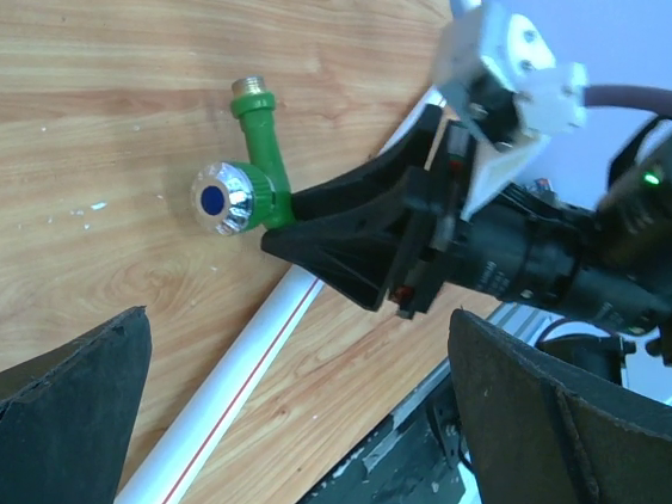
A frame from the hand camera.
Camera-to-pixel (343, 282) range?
0.300 m
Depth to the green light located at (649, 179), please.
0.201 m
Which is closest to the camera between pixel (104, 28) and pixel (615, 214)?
pixel (615, 214)
